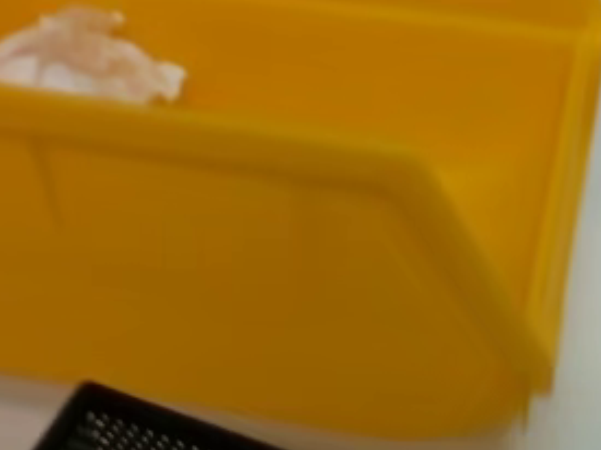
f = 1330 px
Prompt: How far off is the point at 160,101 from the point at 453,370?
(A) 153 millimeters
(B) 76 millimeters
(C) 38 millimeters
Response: A

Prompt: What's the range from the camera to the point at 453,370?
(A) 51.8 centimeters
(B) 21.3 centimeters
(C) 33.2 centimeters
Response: C

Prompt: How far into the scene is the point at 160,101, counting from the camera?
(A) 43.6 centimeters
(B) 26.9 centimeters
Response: A

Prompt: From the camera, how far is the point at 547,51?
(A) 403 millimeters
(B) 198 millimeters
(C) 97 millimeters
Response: A

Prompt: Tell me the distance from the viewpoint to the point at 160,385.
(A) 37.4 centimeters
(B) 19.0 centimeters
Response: A

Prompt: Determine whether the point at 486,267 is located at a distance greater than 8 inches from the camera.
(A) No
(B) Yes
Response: B

